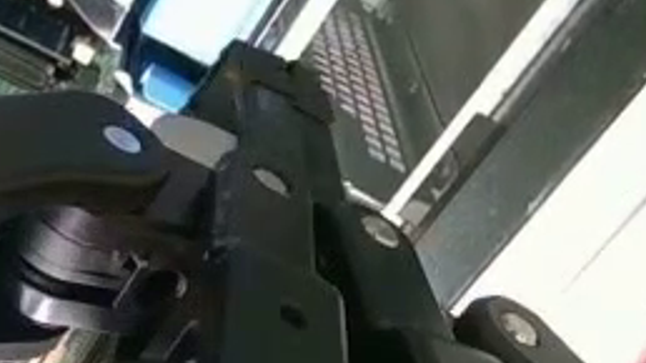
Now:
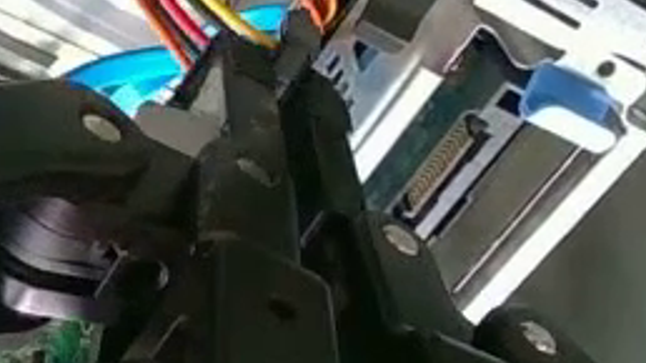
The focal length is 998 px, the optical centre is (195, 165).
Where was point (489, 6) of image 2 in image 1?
out of view
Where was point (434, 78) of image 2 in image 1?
out of view
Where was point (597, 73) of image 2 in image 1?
out of view
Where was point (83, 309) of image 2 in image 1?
on the gripper
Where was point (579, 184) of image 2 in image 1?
out of view
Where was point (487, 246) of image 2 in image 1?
out of view
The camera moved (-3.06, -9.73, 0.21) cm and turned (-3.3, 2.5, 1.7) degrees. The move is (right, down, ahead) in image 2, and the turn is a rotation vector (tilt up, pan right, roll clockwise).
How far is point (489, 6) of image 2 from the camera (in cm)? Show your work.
In image 1: out of view, so can't triangulate
Estimated depth ~ 15.3 cm
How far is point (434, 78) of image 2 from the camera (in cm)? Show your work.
In image 1: out of view, so can't triangulate
Estimated depth ~ 18.3 cm
